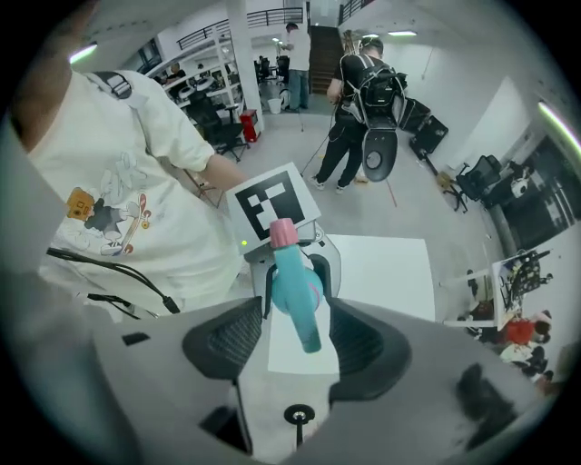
[request] Depth reading at the spot at pixel [410, 160]? (in cm) Tell me briefly.
[reply] Estimated at 213.9 centimeters.
[request] From the camera's point of view, is the spot at pixel [201, 300] more than 60 centimeters away?
[reply] No
[request] Looking at this photo, what's the depth of the spot at pixel [245, 167]? (in cm) Tell me briefly.
[reply] That's 200.2 centimeters.
[request] Please tell me the depth of the spot at pixel [344, 263] as seen from the camera. (in cm) Tell me briefly.
[reply] The depth is 59.1 centimeters.
[request] Who is nearer to the camera, the spot at pixel [225, 136] or the spot at pixel [182, 239]? Tell me briefly.
[reply] The spot at pixel [182, 239] sits closer.
[request] camera to the spot at pixel [228, 236] distance pls
(in cm) Tell me briefly.
[reply] Close to 39.1 centimeters.
[request] Tell me the distance between the spot at pixel [410, 160] and the spot at pixel [245, 167]. (in cm) Tell me briefly.
[reply] It comes to 324.5 centimeters.
